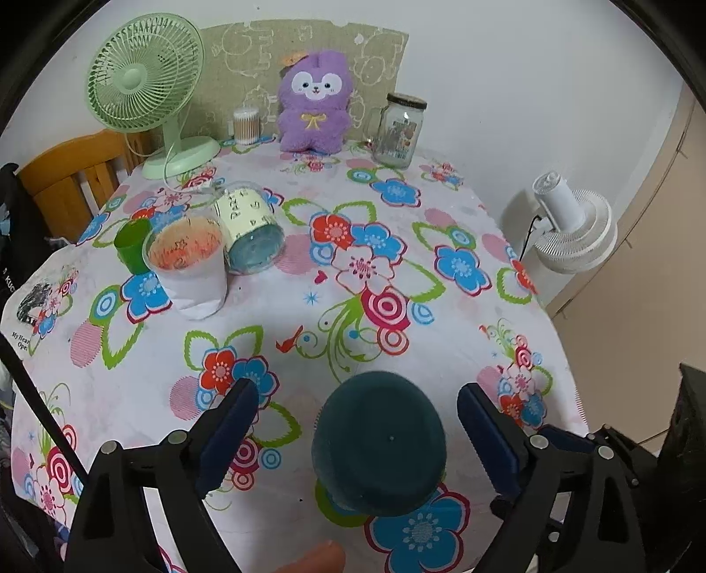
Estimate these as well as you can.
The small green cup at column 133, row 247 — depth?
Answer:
Around 20.9 cm
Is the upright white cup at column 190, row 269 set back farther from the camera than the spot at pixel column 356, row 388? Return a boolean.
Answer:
True
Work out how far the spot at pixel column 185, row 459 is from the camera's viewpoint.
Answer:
Around 6.2 cm
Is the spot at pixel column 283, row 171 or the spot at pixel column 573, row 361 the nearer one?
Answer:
The spot at pixel column 283, row 171
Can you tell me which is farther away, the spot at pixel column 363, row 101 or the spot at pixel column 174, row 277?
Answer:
The spot at pixel column 363, row 101
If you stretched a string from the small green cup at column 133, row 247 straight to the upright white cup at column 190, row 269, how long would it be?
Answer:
Around 11.9 cm
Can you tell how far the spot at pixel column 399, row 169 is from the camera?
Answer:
Around 46.1 cm
